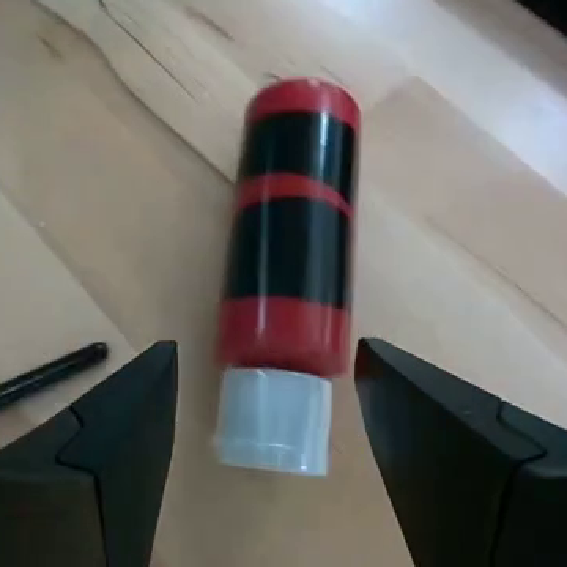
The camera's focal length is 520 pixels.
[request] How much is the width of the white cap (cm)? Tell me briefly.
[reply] roughly 2.7 centimeters
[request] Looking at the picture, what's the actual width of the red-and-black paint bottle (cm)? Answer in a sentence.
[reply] I'd estimate 3.0 centimeters.
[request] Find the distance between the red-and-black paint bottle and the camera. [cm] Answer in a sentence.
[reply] Its depth is about 12.0 centimeters.
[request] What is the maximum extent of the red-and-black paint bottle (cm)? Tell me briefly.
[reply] Probably 9.8 centimeters.
